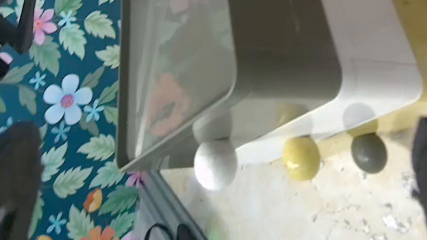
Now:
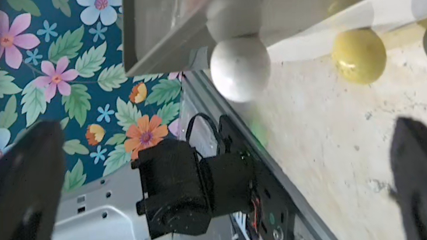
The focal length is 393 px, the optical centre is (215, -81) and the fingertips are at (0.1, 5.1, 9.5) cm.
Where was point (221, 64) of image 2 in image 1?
[204, 159]
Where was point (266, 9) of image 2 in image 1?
[236, 118]
